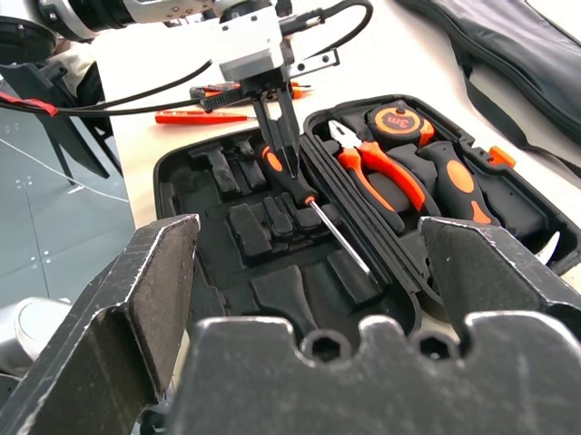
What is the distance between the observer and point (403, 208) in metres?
0.29

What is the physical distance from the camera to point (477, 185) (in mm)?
297

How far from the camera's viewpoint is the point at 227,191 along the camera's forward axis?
1.026 feet

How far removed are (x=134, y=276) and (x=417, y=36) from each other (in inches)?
24.22

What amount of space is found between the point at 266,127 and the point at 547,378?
26.3 cm

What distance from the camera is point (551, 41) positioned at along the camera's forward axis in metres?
0.44

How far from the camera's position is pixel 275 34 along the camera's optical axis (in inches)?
8.60

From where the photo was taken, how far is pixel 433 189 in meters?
0.30

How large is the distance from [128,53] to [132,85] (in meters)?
0.10

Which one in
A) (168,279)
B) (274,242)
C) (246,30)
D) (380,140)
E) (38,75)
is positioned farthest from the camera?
(38,75)

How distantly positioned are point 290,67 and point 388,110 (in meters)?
0.16

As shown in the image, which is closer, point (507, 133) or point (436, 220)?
point (436, 220)

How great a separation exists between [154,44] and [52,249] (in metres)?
0.96

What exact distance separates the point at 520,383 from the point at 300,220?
240mm

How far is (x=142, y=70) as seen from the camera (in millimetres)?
514

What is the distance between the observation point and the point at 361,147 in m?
0.33

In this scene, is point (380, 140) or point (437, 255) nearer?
point (437, 255)

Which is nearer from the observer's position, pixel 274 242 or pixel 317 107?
pixel 274 242

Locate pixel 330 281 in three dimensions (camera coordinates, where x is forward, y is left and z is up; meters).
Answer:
(0.258, -0.032, -0.049)

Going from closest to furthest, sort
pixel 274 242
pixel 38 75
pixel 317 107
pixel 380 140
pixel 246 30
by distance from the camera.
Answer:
1. pixel 246 30
2. pixel 274 242
3. pixel 380 140
4. pixel 317 107
5. pixel 38 75

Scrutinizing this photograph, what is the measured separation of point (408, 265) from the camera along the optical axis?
0.809ft

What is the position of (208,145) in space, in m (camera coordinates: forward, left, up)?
(0.345, 0.075, 0.065)

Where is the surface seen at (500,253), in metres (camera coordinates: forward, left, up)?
(0.066, -0.040, -0.007)
